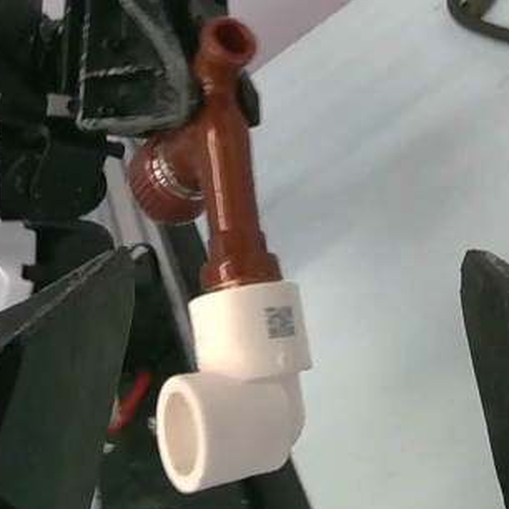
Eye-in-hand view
With the gripper opened to 0.8in, will the white elbow fitting @ (x=233, y=415) fit between the fingers?
A) Yes
B) No
=> B
Range to the threaded brown tube @ (x=197, y=168)?
A) 20.0in
B) 9.4in
=> B
For this image, determine the depth of the white elbow fitting @ (x=233, y=415).
A) 4.8in
B) 11.6in
C) 7.4in
D) 18.1in
=> C
